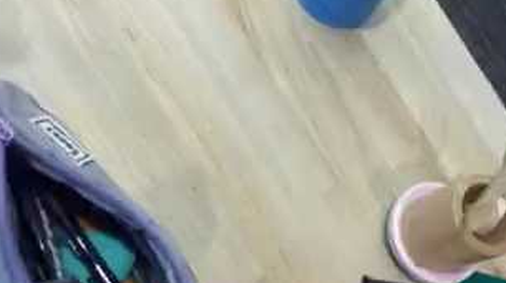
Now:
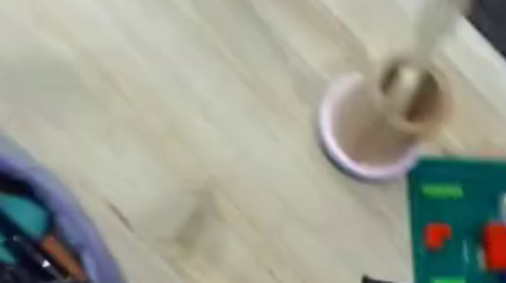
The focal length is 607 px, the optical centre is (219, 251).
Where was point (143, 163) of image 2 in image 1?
[220, 224]
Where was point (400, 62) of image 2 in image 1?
[488, 188]
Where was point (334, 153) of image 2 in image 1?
[397, 251]
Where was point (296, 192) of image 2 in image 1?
[355, 282]
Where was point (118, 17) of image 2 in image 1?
[222, 83]
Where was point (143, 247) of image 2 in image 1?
out of view
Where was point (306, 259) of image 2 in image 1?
out of view
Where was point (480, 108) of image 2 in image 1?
out of view
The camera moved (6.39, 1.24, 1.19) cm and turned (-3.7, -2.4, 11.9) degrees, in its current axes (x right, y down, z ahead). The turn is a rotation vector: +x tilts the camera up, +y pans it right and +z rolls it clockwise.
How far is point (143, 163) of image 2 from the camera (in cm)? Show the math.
Same point in image 1: (220, 224)
Lens distortion: small
Without the rotation = (220, 224) rotated by (3.7, 2.4, -11.9) degrees = (236, 183)
Disparity in x = 236 − 143 = 93 px
Pixels from centre = 236 − 219 = 17 px
Depth = (focal length × move right − pixels from centre × move ahead) / disparity = (607 × 6.39 − 17 × 1.19) / 93 = (3878.73 − 20.23) / 93 = 3858.5 / 93 = 41.5 cm
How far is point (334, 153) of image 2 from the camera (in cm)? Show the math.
Same point in image 1: (397, 251)
Lens distortion: small
Without the rotation = (397, 251) rotated by (3.7, 2.4, -11.9) degrees = (418, 172)
Disparity in x = 418 − 334 = 84 px
Pixels from centre = 418 − 219 = 199 px
Depth = (focal length × move right − pixels from centre × move ahead) / disparity = (607 × 6.39 − 199 × 1.19) / 84 = (3878.73 − 236.81) / 84 = 3641.92 / 84 = 43.4 cm
